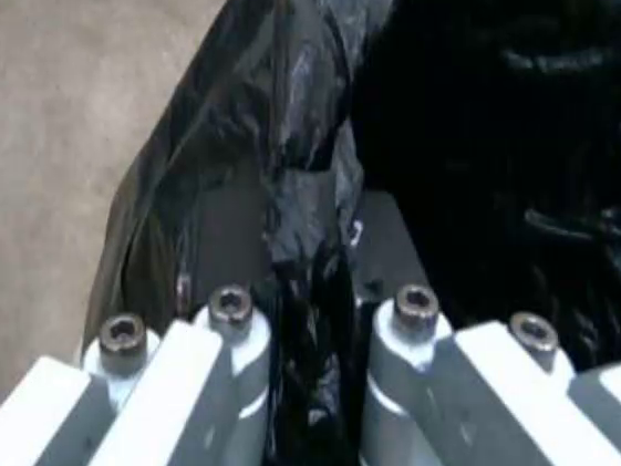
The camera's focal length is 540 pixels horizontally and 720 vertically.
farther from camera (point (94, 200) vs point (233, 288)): point (94, 200)
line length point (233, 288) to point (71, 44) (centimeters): 72.5
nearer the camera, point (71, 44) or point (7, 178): point (7, 178)
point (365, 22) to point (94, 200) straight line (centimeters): 54.3
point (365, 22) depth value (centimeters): 12.2
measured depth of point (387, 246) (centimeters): 10.1
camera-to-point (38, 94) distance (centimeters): 63.5
